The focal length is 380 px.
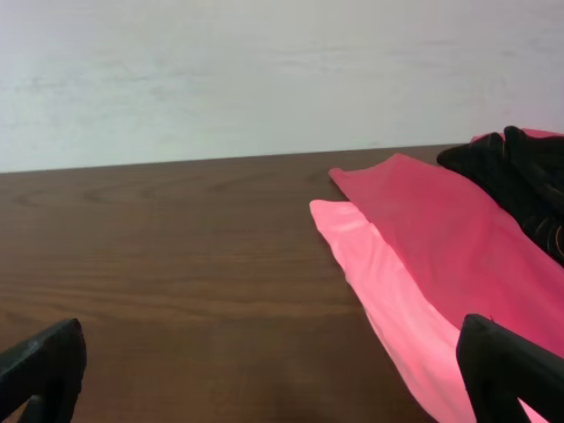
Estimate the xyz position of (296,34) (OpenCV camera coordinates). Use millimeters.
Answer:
(20, -243, 522)

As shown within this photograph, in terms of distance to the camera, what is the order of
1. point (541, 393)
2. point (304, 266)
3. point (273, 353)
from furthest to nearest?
point (304, 266) > point (273, 353) > point (541, 393)

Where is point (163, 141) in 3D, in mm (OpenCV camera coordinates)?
(-192, -113, 611)

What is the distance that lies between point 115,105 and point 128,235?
0.250 metres

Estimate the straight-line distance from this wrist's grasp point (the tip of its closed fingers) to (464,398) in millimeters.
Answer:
214

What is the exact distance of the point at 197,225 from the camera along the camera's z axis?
0.452 m

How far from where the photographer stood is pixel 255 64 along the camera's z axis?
0.543 meters

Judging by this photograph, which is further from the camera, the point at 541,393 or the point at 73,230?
the point at 73,230

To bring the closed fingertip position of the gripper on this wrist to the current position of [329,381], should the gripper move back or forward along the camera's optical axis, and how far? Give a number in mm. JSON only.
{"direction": "forward", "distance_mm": 173}

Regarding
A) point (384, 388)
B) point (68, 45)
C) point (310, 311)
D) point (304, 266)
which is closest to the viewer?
point (384, 388)

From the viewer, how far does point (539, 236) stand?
0.356 metres

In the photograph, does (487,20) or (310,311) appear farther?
(487,20)

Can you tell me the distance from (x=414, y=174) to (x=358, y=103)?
149mm

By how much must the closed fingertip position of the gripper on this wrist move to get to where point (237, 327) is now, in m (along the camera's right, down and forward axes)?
(-0.033, 0.061, 0.220)

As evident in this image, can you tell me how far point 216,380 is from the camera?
0.274 meters

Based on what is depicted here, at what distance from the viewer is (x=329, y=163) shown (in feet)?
1.858

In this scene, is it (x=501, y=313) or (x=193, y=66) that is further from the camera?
(x=193, y=66)

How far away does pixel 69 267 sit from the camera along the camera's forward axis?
0.401 m

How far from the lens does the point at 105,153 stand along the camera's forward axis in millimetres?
627

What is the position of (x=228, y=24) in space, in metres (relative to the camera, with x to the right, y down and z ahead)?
(-0.074, -0.258, 0.518)

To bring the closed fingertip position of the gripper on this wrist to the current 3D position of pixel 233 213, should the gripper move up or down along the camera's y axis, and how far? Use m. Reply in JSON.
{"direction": "up", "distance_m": 0.032}

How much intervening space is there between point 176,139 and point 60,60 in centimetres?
20.2

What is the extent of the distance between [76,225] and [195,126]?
23.0cm

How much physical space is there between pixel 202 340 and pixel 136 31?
1.459 feet

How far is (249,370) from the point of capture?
279mm

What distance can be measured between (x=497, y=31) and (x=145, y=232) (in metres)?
0.525

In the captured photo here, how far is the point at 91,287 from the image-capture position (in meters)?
0.370
